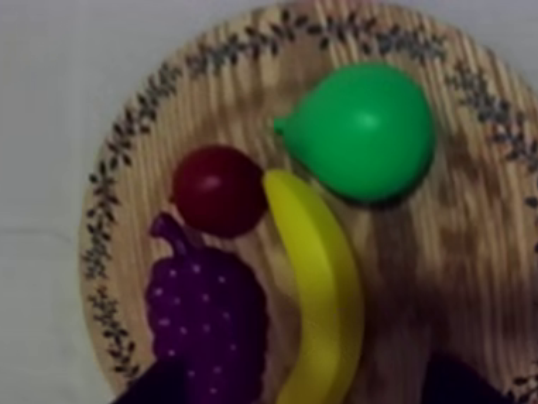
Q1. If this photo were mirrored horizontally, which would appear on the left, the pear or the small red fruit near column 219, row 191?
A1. the pear

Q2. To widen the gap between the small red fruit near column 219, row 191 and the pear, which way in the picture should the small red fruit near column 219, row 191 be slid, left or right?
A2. left

